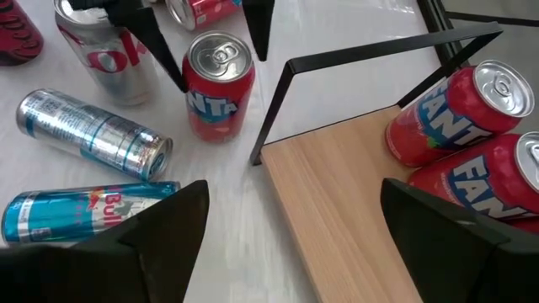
Query: Give your best guess for how wide the red Fanta can at (217, 66) is. Tell me briefly.
Result: Somewhere near 5.5 cm.
Query: Would you mind estimating how wide the silver can at (59, 120) is? Tell me briefly.
Result: 4.9 cm
Query: Please report the distance between the lens and the red Fanta can at (217, 66). Tell me briefly.
Result: It's about 22.6 cm away.
